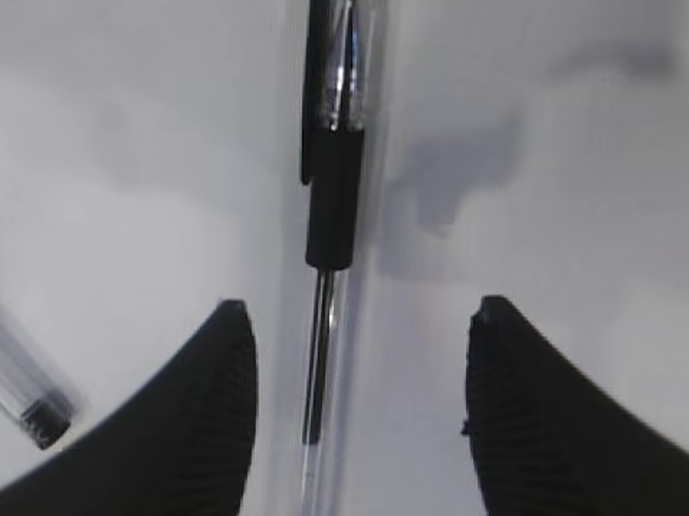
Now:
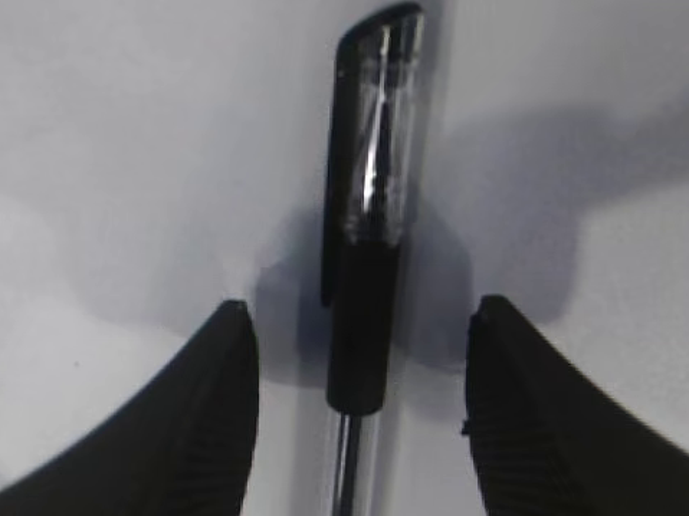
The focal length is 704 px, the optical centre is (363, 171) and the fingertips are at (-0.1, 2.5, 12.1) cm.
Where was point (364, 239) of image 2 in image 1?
[335, 123]
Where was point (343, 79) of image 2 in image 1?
out of view
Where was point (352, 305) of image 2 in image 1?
[326, 182]
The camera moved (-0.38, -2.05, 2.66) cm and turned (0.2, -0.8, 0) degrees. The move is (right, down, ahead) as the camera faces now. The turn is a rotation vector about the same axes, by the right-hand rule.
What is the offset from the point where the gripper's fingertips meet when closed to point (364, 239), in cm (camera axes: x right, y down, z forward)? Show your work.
Same point in image 1: (335, 123)
Lens distortion: small
Corrected for the turn = (335, 123) rotated by (-0.2, 0.8, 0) degrees = (345, 125)
Shift in y = 125 - 239 = -114 px
Pixels from centre = 125 - 171 = -46 px
Depth = (focal length * move down - pixels from centre * move ahead) / shift = (704 * (-2.05) - (-46) * 2.66) / (-114) = (-1443.2 - (-122.36)) / (-114) = -1320.84 / (-114) = 11.6 cm
Right of the camera = (x - centre x) * depth / focal length = (364 - 363) * 11.6 / 704 = 0.0 cm
Down from the camera = (y - centre y) * depth / focal length = (239 - 171) * 11.6 / 704 = 1.1 cm
Offset = (right, down, depth) - fingertips = (0.0, 1.1, 11.6) - (-0.1, 2.5, 12.1) = (0.1, -1.4, -0.5) cm
Between the fingers? maybe
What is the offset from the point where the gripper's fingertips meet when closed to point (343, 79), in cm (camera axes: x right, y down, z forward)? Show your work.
Same point in image 1: out of view, so can't triangulate
Estimated depth ≈ 11.0 cm
Right of the camera = (x - centre x) * depth / focal length = (343 - 363) * 11.0 / 704 = -0.3 cm
Down from the camera = (y - centre y) * depth / focal length = (79 - 171) * 11.0 / 704 = -1.4 cm
Offset = (right, down, depth) - fingertips = (-0.3, -1.4, 11.0) - (-0.1, 2.5, 12.1) = (-0.2, -3.9, -1.1) cm
Between the fingers? no
